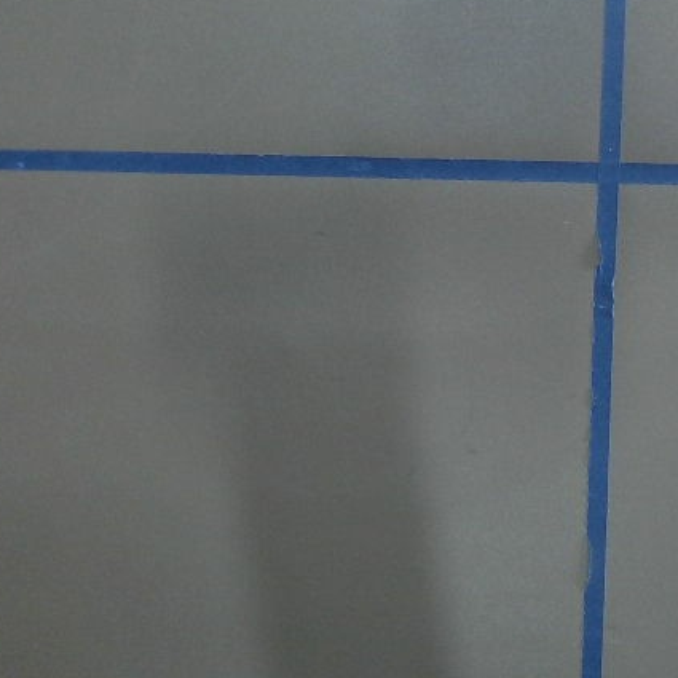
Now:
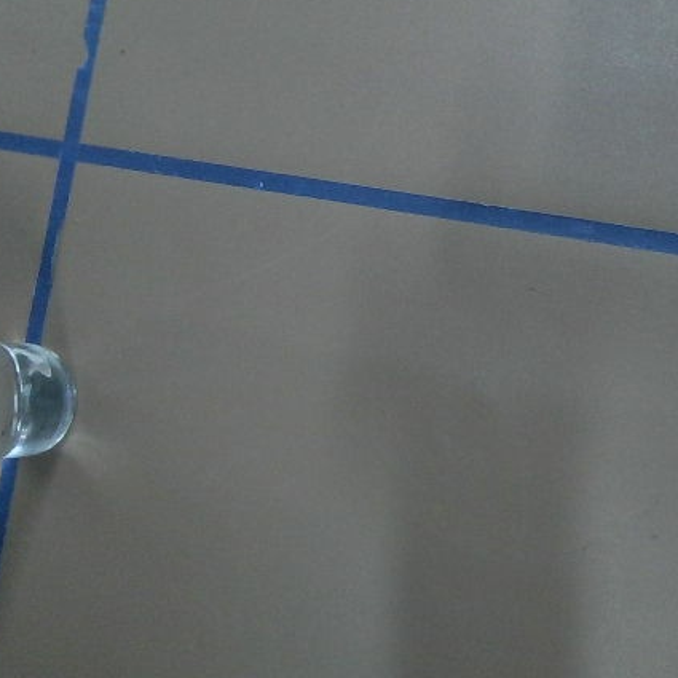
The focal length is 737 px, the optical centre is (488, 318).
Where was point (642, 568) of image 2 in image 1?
[465, 483]
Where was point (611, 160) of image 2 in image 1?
[378, 94]
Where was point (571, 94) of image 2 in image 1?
[328, 33]
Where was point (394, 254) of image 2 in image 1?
[175, 218]
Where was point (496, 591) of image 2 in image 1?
[332, 530]
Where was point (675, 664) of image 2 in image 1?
[509, 564]
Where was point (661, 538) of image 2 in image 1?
[479, 451]
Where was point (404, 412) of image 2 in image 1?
[212, 375]
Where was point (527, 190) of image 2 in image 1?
[299, 135]
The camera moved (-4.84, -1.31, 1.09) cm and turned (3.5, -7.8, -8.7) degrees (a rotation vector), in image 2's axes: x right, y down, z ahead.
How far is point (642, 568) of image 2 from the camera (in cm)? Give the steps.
Match in image 1: (465, 483)
Lens distortion: small
Without the rotation = (465, 483) rotated by (-3.5, 7.8, 8.7) degrees = (537, 534)
Shift in x = 537 - 642 = -105 px
Pixels from centre = 537 - 488 = 49 px
Depth = (focal length * move right - pixels from centre * move ahead) / shift = (737 * (-4.84) - 49 * 1.09) / (-105) = (-3567.08 - 53.41) / (-105) = -3620.49 / (-105) = 34.5 cm
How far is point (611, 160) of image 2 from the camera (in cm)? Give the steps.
Match in image 1: (378, 94)
Lens distortion: small
Without the rotation = (378, 94) rotated by (-3.5, 7.8, 8.7) degrees = (511, 138)
Shift in x = 511 - 611 = -100 px
Pixels from centre = 511 - 488 = 23 px
Depth = (focal length * move right - pixels from centre * move ahead) / shift = (737 * (-4.84) - 23 * 1.09) / (-100) = (-3567.08 - 25.07) / (-100) = -3592.15 / (-100) = 35.9 cm
